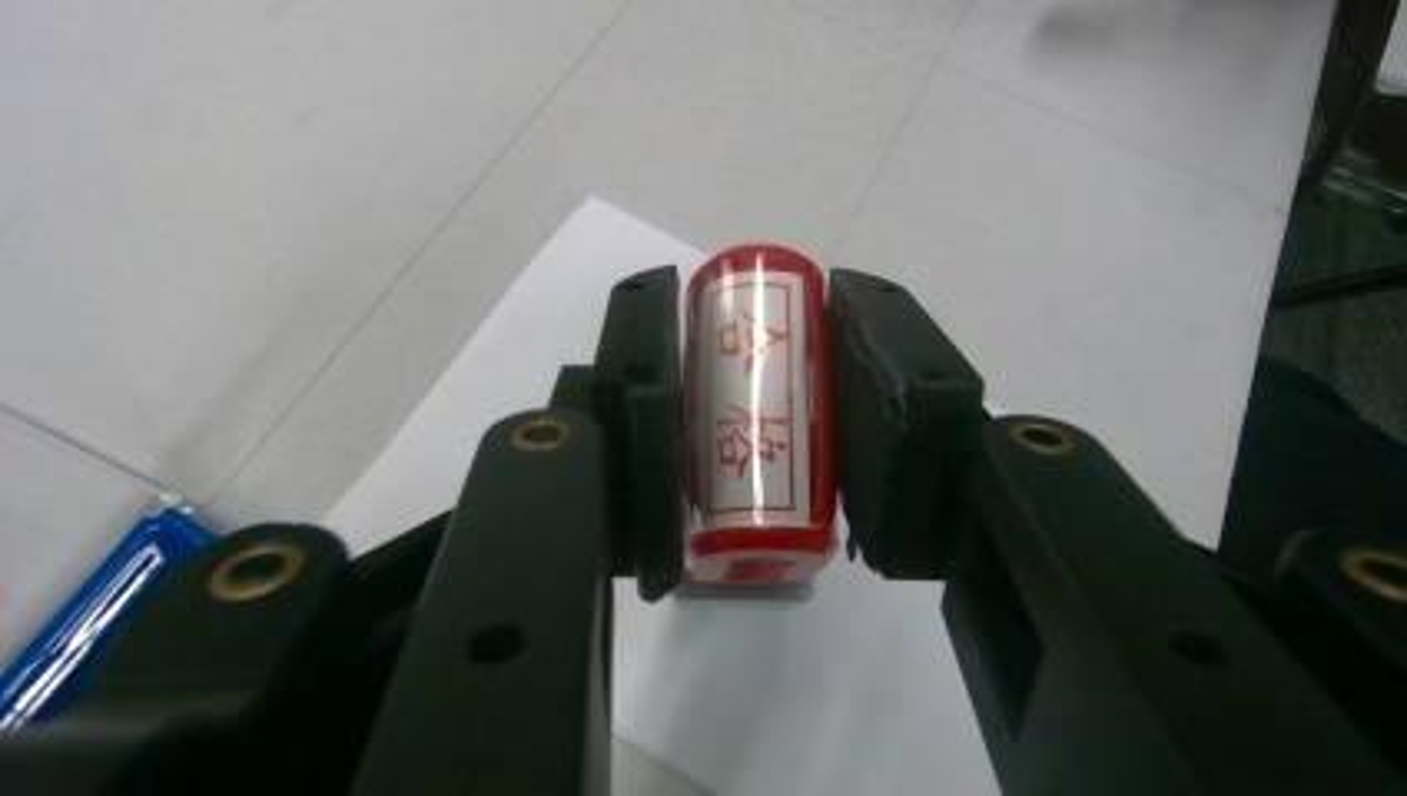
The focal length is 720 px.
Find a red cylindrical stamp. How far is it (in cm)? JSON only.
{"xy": [758, 439], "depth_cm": 10.1}
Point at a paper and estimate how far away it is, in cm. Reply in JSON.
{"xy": [804, 701], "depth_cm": 14.3}
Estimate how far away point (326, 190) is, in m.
0.185
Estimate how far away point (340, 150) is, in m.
0.190
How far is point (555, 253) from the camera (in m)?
0.180
